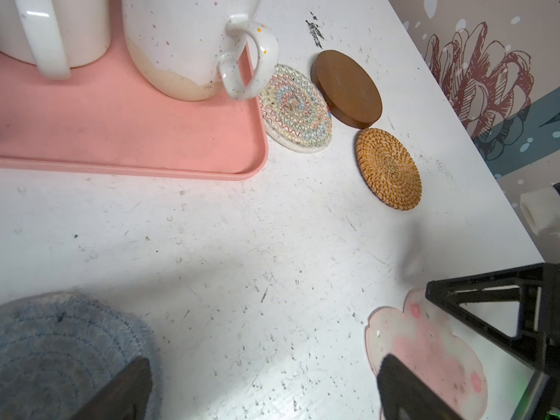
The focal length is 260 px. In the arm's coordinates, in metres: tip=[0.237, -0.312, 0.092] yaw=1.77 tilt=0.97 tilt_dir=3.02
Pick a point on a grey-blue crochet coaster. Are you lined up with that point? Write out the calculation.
Grey-blue crochet coaster: at (19, 373)
Spot straight below the gripper: (205, 360)
Gap right in the image ≈ -0.090 m
Gap up in the image ≈ -0.003 m
Image right, in the arm's axes = (cos(yaw), sin(yaw)) = (cos(1.77), sin(1.77)) = (-0.198, 0.980)
Image up, in the arm's axes = (-sin(yaw), cos(yaw)) = (-0.980, -0.198)
Move = gap right × image right + gap up × image up = -0.090 × (-0.198, 0.980) + (-0.003) × (-0.980, -0.198) = (0.021, -0.088) m
Target = tip + move = (0.237, -0.312) + (0.021, -0.088) = (0.258, -0.400) m
Length of the move = √(0.021² + (-0.088)²) = 0.090 m
Lined up (within 0.02 m)? 0.090 ≥ 0.02, so no
